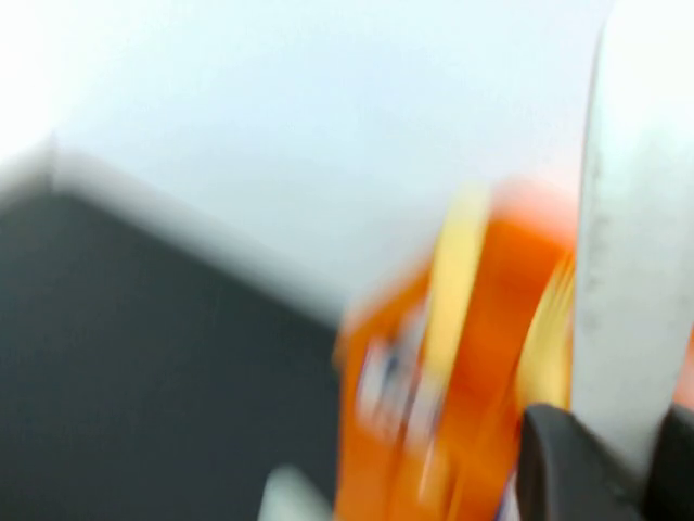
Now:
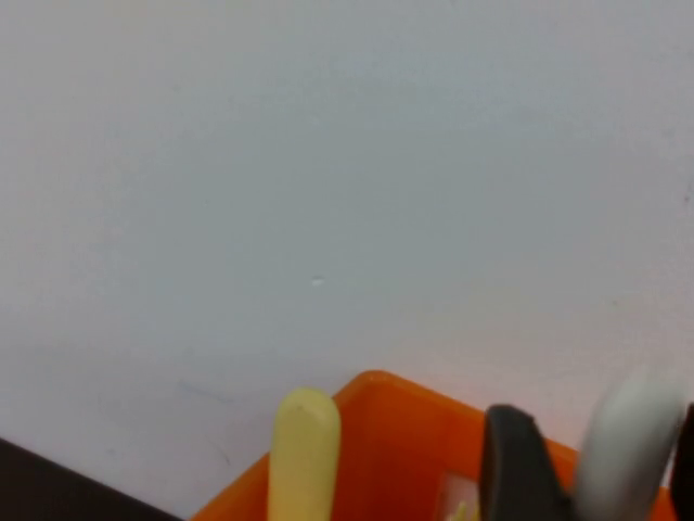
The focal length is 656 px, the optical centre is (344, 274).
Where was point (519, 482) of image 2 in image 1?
on the gripper
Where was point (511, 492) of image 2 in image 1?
on the gripper
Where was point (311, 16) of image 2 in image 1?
out of view
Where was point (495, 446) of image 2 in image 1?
on the gripper
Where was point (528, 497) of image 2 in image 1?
on the gripper
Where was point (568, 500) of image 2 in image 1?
on the gripper
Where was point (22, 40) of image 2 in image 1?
out of view
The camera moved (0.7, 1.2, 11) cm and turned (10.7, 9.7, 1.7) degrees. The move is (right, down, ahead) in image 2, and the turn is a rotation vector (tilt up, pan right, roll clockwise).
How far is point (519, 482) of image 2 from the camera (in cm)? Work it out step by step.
Match in image 1: it moves with the camera, so can't triangulate
Depth ~ 8.9 cm
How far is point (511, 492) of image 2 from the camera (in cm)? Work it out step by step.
Match in image 1: it moves with the camera, so can't triangulate
Depth ~ 8.7 cm
